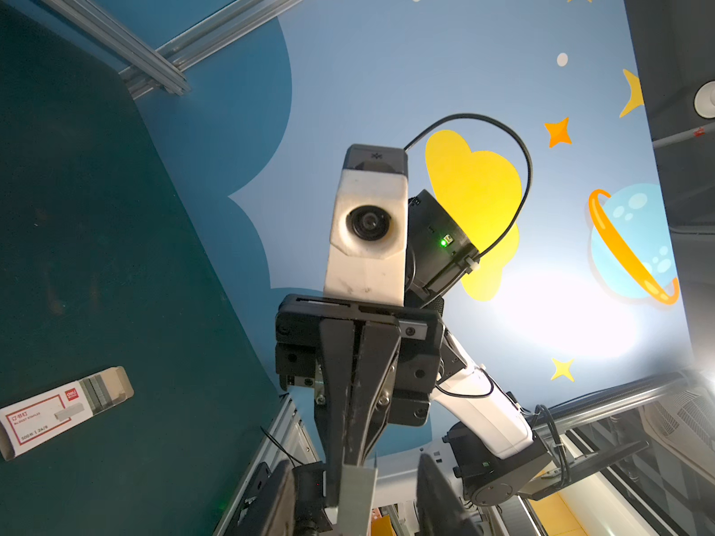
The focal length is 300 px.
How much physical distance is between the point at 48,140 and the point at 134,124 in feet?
0.656

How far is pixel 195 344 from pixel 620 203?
0.847 meters

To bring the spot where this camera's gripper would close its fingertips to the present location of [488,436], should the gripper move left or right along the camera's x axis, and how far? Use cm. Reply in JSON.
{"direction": "right", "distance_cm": 15.0}

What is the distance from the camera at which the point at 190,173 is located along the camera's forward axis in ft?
2.138

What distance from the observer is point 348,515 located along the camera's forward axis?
9.9 centimetres

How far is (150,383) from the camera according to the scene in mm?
384

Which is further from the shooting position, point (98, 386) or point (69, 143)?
point (69, 143)

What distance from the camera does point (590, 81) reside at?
0.601m

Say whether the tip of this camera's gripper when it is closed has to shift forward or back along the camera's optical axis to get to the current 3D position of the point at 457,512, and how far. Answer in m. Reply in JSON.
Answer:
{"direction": "back", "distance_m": 0.024}

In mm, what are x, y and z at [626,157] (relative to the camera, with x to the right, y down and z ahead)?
(526, -199, 614)

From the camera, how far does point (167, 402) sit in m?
0.397

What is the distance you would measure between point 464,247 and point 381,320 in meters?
0.103

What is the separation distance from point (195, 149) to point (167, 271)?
27.7 centimetres

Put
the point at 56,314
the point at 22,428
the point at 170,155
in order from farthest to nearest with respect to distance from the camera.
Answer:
1. the point at 170,155
2. the point at 56,314
3. the point at 22,428

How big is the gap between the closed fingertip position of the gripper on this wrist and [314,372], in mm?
86

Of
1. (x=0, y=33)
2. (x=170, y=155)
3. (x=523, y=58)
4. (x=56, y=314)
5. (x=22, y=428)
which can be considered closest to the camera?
(x=22, y=428)

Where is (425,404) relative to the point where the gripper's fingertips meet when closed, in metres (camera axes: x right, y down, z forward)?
(0.042, 0.018, 0.087)

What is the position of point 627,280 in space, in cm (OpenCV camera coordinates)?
(57.2, 2.8, 64.1)

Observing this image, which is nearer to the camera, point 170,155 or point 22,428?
point 22,428

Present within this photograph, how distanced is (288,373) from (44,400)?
0.267m

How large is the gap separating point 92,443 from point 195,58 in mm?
634

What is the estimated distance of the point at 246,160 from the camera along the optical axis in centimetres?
65.0

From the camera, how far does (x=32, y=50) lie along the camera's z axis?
43.3cm

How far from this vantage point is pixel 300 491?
0.425 metres

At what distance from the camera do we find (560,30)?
594mm

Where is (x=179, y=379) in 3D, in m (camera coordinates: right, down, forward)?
(-0.263, 0.156, 0.431)

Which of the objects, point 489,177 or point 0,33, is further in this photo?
point 489,177
